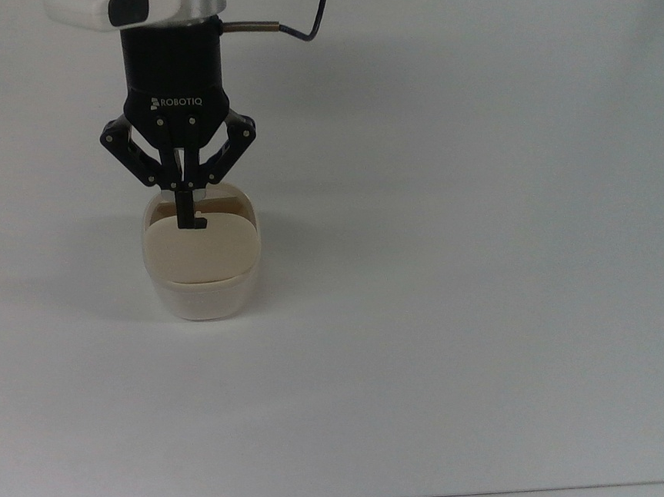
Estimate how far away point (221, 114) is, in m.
0.543
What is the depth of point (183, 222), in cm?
59.5
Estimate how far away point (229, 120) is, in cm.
55.3
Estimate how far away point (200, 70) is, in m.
0.507
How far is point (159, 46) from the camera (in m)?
0.491
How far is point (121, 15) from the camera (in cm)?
44.9
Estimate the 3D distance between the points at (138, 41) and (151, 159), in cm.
11.5
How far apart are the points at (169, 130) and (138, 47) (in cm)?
7.6
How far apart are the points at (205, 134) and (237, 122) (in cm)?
2.8
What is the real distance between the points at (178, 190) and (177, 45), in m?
0.132
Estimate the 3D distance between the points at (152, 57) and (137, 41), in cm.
1.6
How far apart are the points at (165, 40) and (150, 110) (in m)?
0.069
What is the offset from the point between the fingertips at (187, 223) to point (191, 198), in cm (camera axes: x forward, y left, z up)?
-2.4, -0.6, 2.1
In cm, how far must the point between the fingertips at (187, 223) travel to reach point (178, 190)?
3.7
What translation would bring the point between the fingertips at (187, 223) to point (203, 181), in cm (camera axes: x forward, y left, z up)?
-2.7, -1.6, 3.5
